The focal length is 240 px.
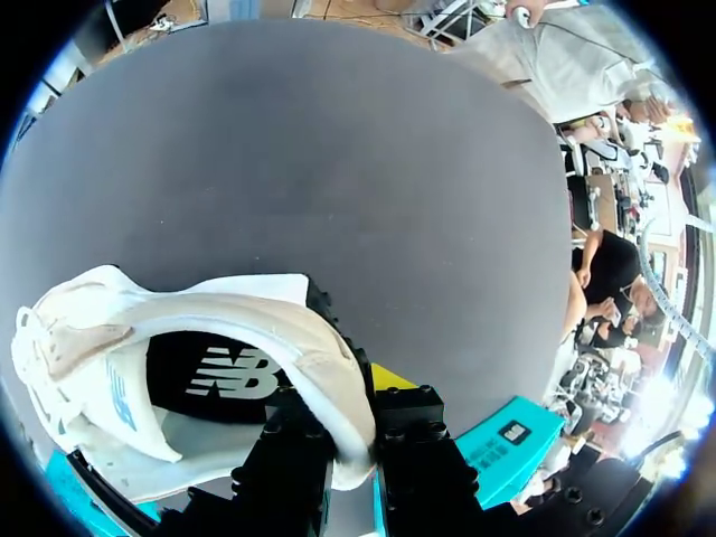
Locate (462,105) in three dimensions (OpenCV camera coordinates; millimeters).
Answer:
(151, -238, 247)

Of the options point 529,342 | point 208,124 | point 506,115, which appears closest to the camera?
point 208,124

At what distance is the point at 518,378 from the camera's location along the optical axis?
0.372 meters

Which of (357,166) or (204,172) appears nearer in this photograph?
(204,172)

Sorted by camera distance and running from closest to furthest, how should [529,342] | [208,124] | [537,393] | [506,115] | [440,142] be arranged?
1. [208,124]
2. [440,142]
3. [506,115]
4. [529,342]
5. [537,393]

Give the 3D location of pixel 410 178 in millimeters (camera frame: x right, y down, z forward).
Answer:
(57, -99, 228)

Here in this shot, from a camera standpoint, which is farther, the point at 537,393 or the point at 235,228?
the point at 537,393

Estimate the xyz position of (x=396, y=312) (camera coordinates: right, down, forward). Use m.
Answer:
(0.042, 0.039, 0.238)

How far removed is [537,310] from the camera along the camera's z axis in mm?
362

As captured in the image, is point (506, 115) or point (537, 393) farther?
point (537, 393)

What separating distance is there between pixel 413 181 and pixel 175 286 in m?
0.251

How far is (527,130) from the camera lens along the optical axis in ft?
1.030

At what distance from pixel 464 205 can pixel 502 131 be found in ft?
0.621

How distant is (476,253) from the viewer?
0.272 m

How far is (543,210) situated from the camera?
0.341 m

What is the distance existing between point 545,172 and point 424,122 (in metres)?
0.343

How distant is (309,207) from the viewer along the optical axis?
0.643 feet

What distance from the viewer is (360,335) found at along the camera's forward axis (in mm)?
227

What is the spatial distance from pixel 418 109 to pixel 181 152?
0.841 ft

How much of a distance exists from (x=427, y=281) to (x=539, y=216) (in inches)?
11.98

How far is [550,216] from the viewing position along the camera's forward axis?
35.8 cm

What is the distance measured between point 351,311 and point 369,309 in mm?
18

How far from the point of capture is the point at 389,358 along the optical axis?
0.795ft
